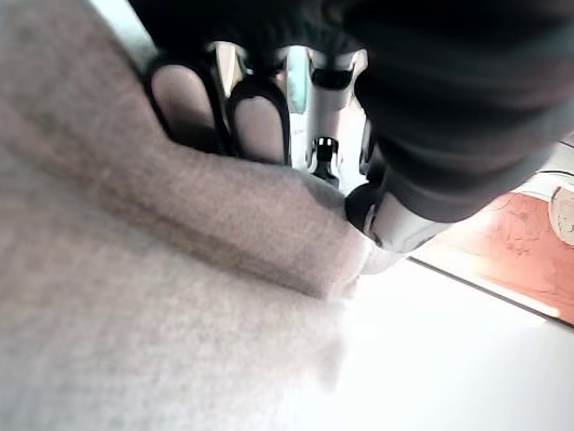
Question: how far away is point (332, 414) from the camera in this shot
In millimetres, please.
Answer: 109 mm.

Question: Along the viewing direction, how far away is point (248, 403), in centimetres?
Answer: 11.5 cm.

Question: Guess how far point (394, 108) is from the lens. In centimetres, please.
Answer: 5.9 cm.

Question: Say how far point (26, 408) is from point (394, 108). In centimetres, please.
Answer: 11.0 cm.

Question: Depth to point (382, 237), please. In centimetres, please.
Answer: 9.8 cm.

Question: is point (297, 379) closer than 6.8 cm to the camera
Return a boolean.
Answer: False

